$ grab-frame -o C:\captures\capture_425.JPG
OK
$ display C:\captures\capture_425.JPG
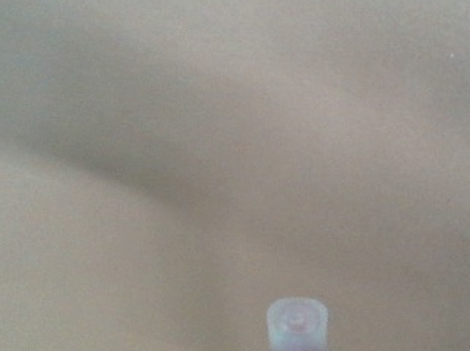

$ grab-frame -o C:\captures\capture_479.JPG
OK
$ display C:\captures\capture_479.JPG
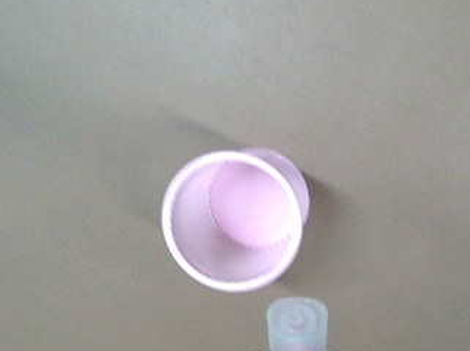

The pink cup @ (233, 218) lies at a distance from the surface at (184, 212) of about 6.8cm.
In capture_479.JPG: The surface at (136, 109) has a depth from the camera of 47.7cm.
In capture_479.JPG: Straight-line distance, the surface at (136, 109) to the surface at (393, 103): 20.4cm.
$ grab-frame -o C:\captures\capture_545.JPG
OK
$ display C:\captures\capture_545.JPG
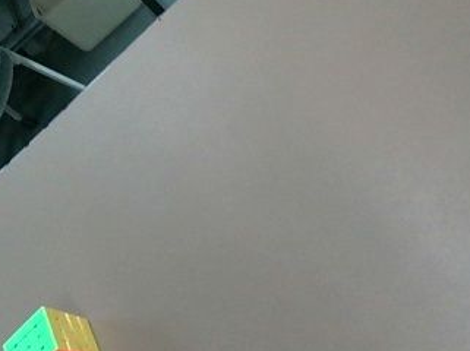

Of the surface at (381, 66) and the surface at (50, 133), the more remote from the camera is the surface at (50, 133).
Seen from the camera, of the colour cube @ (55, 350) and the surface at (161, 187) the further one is the surface at (161, 187).
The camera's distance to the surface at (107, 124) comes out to 79.4cm.
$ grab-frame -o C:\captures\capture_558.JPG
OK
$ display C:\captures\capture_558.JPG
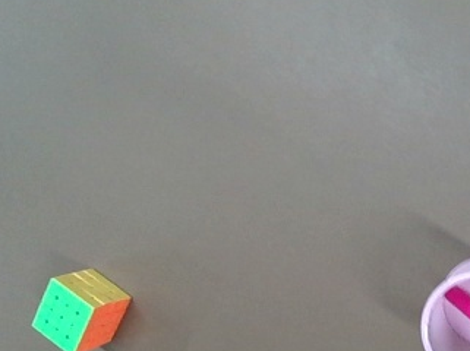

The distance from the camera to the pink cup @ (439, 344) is 42.5cm.
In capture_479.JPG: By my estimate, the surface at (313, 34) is 43.8cm from the camera.
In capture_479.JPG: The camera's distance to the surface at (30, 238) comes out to 51.1cm.
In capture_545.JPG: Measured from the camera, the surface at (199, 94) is 71.5cm away.
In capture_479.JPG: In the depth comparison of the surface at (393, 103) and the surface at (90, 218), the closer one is the surface at (393, 103).
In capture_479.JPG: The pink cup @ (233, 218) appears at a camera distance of 46.2cm.
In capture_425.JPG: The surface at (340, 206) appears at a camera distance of 25.6cm.
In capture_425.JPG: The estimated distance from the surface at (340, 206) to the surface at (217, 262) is 6.8cm.
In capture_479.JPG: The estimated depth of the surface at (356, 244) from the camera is 44.8cm.
